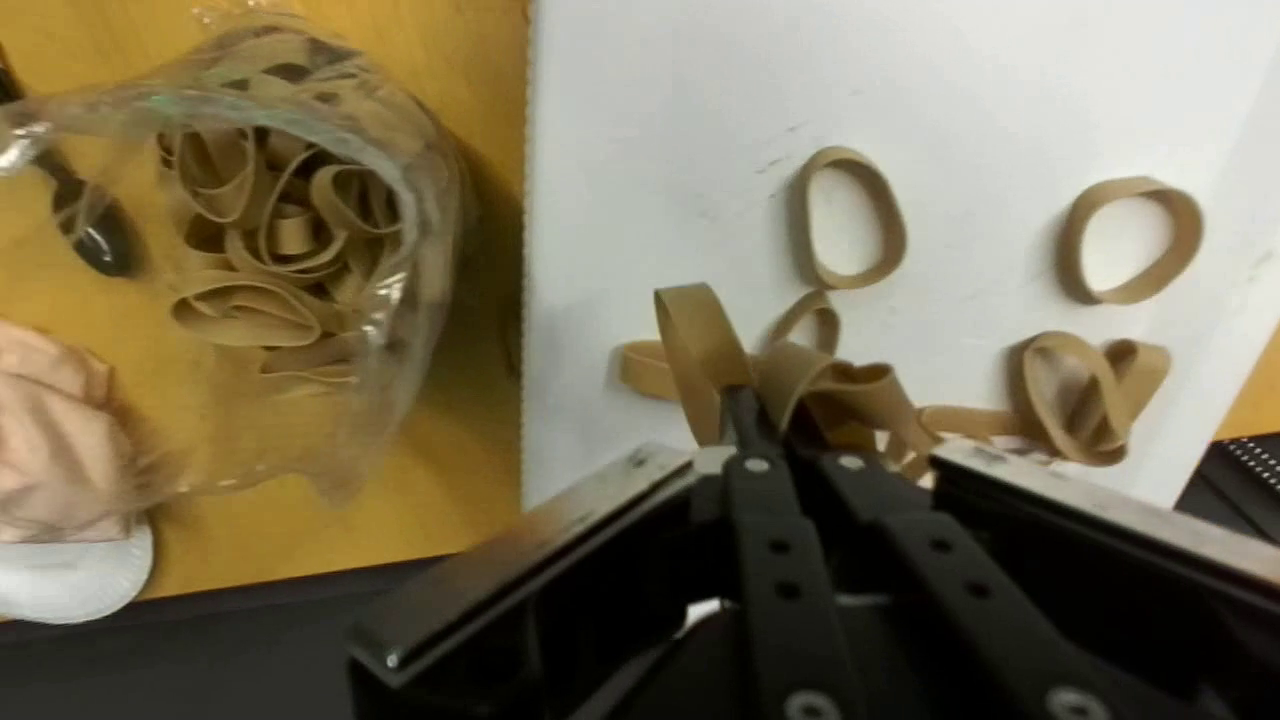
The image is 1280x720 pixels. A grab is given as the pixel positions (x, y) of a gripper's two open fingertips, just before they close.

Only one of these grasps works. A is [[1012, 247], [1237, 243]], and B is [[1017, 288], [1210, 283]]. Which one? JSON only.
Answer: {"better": "A", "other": "slips"}

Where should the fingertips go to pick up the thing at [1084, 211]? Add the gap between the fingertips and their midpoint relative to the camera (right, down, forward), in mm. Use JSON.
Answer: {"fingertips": [[1028, 241], [1227, 227]], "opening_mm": 66, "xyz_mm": [169, -43, 253]}

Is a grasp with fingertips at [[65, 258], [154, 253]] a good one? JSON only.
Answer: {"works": true}

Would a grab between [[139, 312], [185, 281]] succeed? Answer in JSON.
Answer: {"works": false, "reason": "misses"}

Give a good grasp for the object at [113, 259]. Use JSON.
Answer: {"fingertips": [[41, 221], [147, 261]]}

